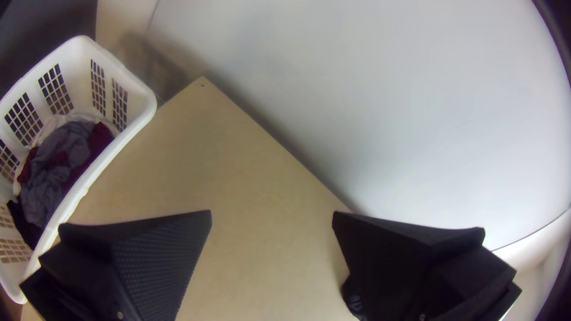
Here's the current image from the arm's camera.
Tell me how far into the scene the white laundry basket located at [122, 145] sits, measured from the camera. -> 29.5 centimeters
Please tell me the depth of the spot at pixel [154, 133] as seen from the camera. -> 35.5 centimeters
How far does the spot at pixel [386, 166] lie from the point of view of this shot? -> 56.4 centimeters
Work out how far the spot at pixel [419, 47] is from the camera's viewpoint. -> 30.4 centimeters
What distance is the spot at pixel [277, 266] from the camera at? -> 40.4 centimeters
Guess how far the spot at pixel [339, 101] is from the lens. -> 49.6 centimeters
